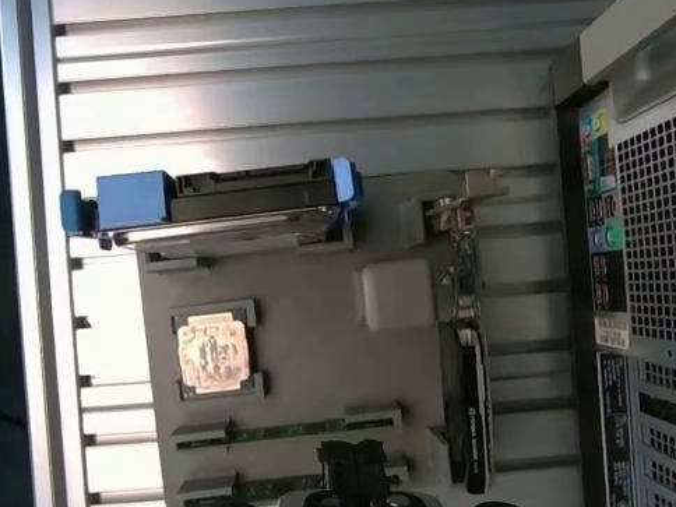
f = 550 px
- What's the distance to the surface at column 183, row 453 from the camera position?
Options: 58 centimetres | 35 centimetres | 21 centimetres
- 35 centimetres
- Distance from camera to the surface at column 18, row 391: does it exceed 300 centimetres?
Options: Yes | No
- No
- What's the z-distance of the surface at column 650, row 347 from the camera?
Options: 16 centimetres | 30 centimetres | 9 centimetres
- 30 centimetres
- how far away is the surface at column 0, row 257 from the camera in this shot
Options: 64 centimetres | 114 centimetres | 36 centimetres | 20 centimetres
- 114 centimetres
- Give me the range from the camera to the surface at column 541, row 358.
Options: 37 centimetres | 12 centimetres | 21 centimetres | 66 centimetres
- 37 centimetres
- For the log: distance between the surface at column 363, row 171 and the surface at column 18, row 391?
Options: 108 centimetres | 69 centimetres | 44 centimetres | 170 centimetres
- 108 centimetres
